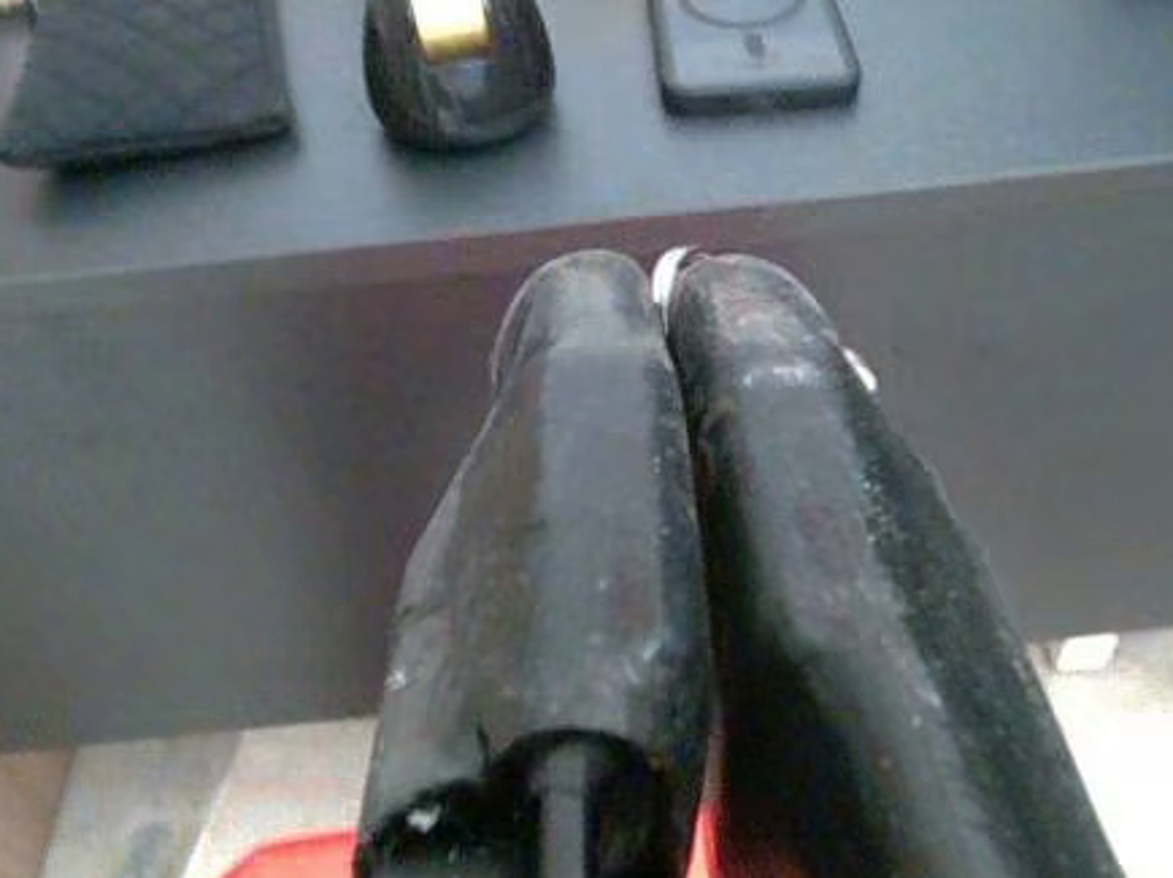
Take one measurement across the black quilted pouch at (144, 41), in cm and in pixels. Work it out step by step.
Physical span ≈ 9.8 cm
Edge pixels: (24, 61), (280, 20)
Apparent span = √((280 − 24)² + (61 − 20)²) = 259 px
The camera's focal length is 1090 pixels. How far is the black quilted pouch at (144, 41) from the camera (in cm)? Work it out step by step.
Depth = focal length × physical span / apparent span = 1090 × 9.8 / 259 = 41.2 cm
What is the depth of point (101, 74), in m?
0.404
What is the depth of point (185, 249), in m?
0.362
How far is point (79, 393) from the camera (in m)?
0.391
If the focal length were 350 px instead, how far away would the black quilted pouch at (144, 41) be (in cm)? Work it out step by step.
Depth = focal length × physical span / apparent span = 350 × 9.8 / 259 = 13.2 cm
